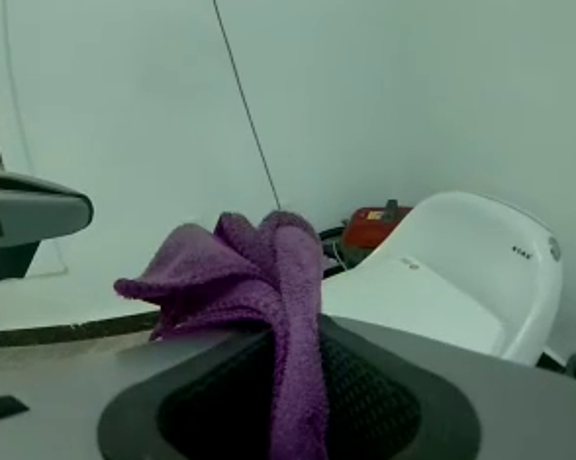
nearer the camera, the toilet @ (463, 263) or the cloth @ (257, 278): the cloth
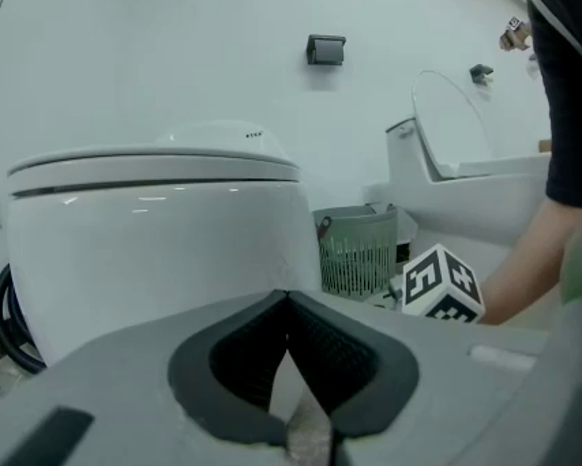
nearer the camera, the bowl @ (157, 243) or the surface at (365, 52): the bowl @ (157, 243)
